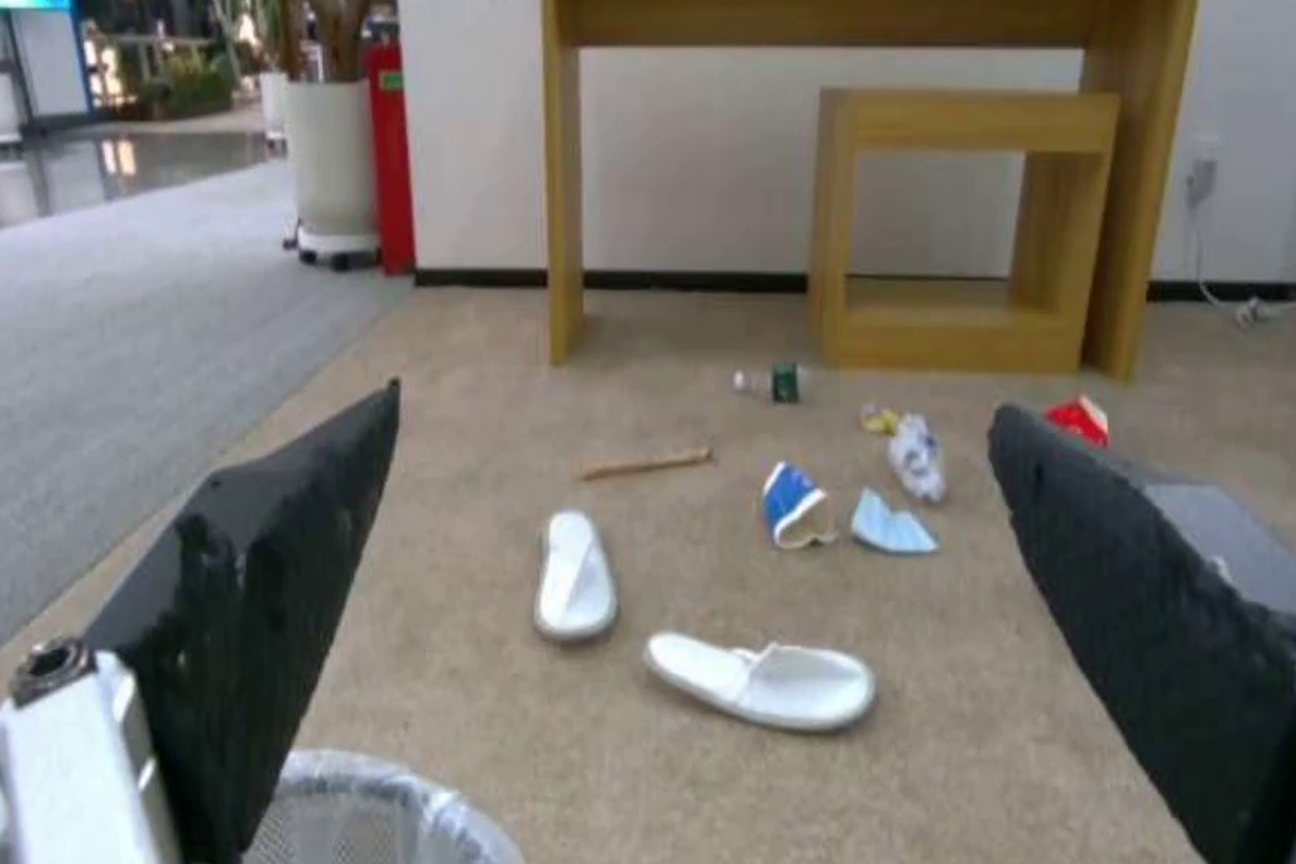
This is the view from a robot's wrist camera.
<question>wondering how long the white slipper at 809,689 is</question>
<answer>About 23.7 centimetres</answer>
